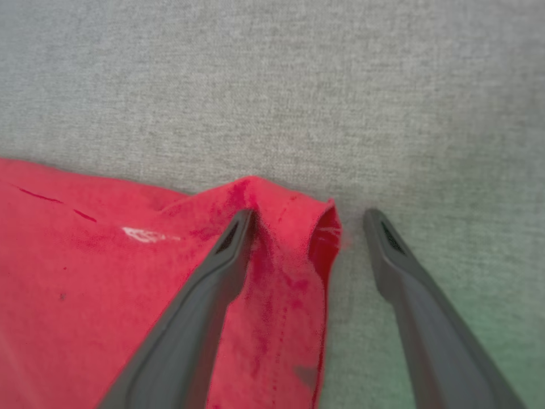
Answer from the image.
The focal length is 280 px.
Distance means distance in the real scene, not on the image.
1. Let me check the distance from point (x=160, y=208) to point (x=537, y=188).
~5.2 in.
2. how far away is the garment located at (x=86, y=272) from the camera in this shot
~5.0 in.
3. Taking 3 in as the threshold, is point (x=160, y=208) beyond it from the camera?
Yes.
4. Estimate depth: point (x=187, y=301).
~2.9 in.
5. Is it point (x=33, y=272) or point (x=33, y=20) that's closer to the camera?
Point (x=33, y=272).
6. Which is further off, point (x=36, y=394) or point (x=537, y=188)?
Point (x=36, y=394).
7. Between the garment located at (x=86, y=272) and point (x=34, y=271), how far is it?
~1.3 in.
